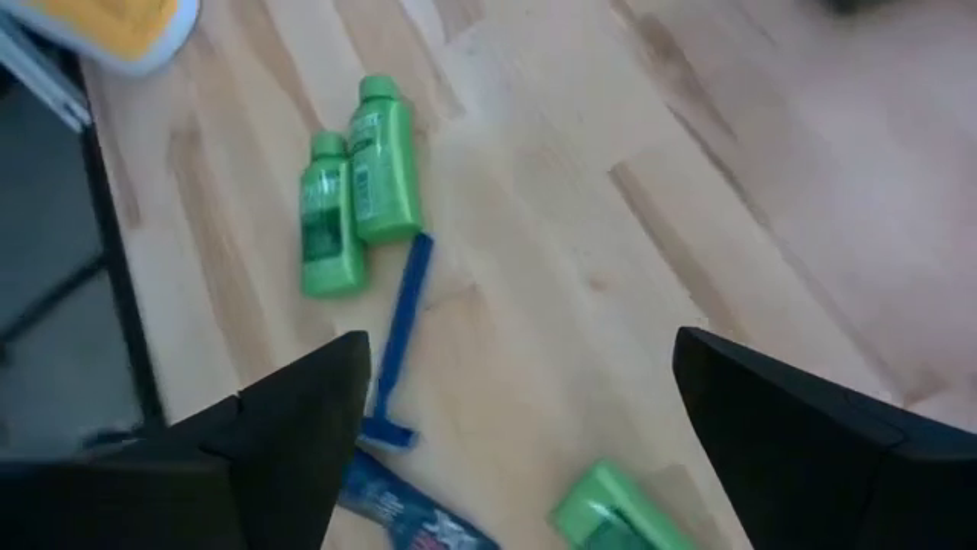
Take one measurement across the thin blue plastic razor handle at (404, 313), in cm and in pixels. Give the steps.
Physical size ~ 10.1 cm
Edge pixels: (379, 417), (424, 233)
Size in pixels = sqrt((424 - 379)**2 + (417 - 233)**2) = 189 px
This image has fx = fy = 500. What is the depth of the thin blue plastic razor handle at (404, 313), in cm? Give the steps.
Distance = focal length * physical size / size in pixels = 500 * 10.1 / 189 = 26.7 cm
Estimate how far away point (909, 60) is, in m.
0.22
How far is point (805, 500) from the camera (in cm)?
7.5
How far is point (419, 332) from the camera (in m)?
0.27
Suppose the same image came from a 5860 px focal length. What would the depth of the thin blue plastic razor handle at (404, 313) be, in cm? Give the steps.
Distance = focal length * physical size / size in pixels = 5860 * 10.1 / 189 = 313.2 cm
